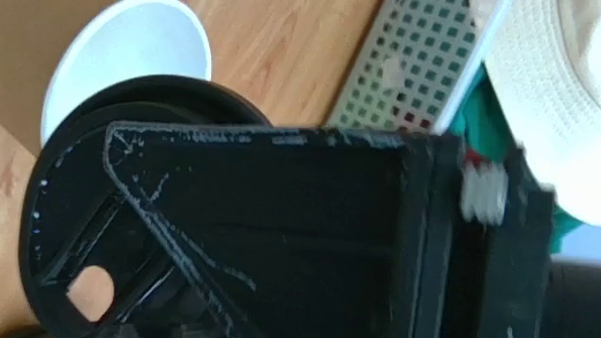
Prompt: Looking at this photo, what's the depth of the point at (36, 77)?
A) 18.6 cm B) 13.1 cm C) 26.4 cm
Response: C)

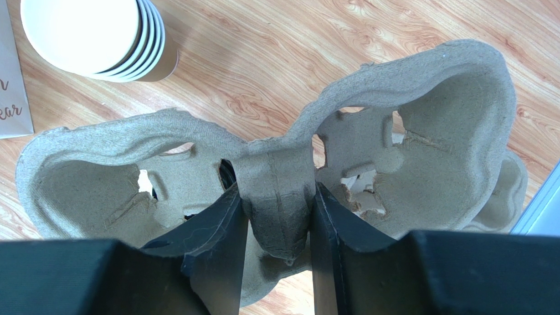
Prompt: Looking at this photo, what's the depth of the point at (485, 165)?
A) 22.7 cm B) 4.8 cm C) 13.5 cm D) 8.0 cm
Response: C)

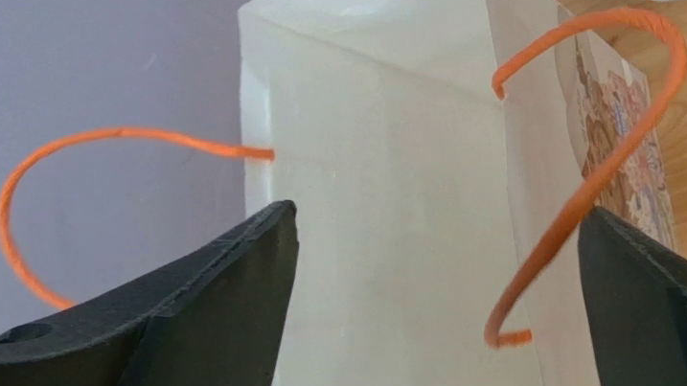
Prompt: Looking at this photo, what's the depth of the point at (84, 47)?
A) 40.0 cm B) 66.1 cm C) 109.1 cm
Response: A)

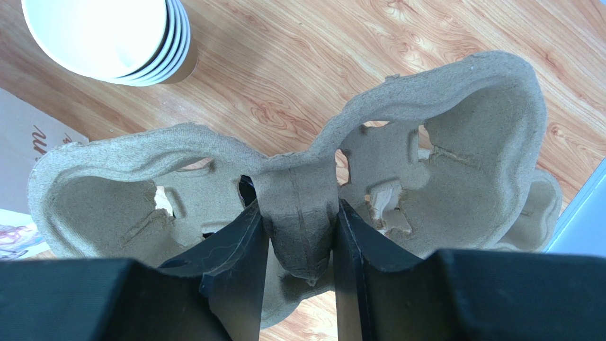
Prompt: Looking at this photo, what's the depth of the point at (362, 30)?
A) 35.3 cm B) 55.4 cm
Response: A)

